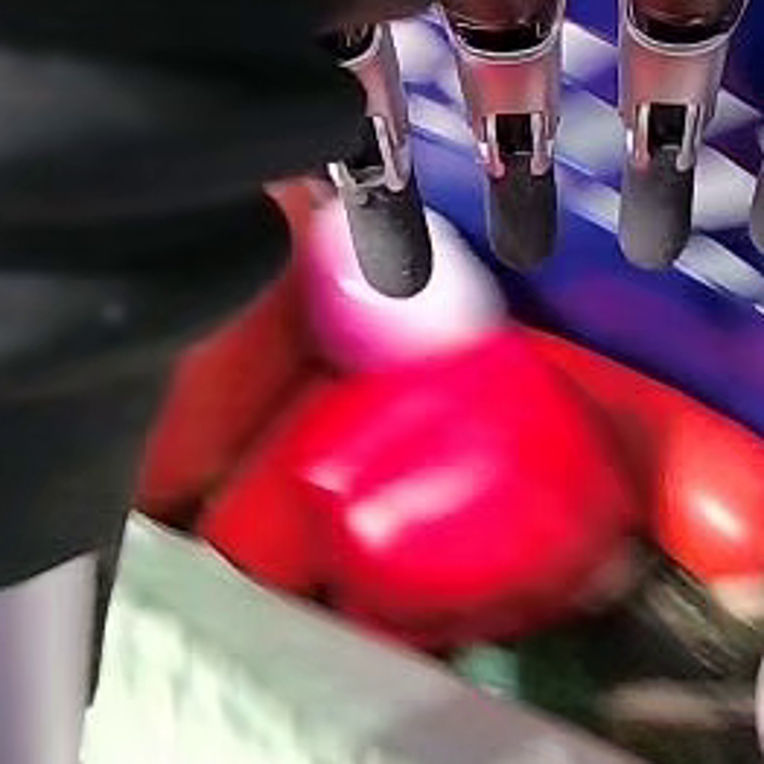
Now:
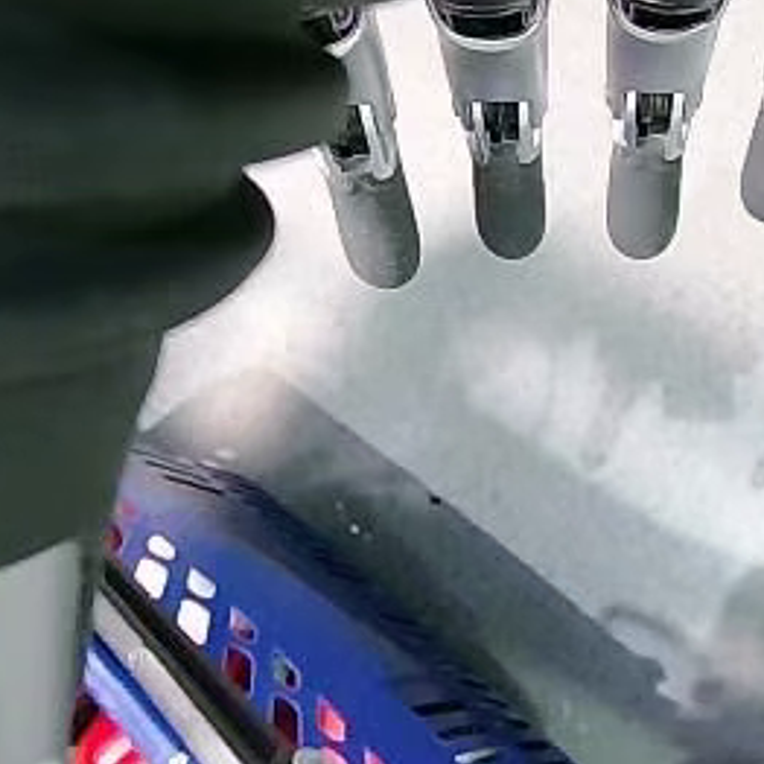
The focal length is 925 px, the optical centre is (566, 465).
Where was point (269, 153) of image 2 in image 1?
on the gripper
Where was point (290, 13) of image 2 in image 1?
on the gripper
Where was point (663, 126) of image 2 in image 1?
on the gripper
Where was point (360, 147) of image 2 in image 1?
on the gripper
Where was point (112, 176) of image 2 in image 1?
on the gripper
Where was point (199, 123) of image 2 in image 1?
on the gripper
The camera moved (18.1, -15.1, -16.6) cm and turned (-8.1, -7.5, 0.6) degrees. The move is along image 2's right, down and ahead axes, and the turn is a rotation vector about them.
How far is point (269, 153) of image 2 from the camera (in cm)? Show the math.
Match in image 1: it moves with the camera, so can't triangulate
Depth: about 6.1 cm
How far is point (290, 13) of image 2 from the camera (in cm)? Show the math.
Match in image 1: it moves with the camera, so can't triangulate
Depth: about 5.6 cm
